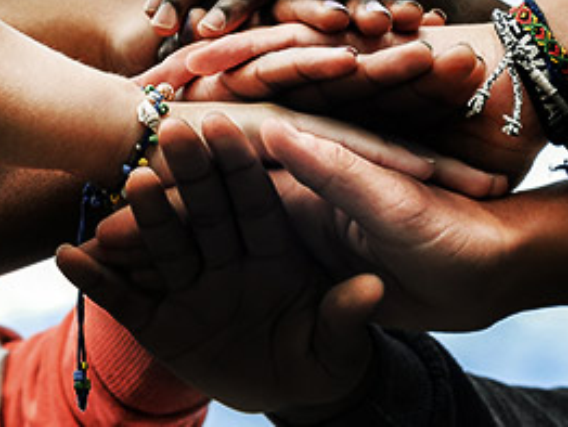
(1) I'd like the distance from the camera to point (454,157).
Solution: Depth: 26.2 inches.
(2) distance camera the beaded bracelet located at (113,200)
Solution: It's about 26.1 inches away.
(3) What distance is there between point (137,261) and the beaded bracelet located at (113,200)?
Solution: About 1.2 inches, straight-line.
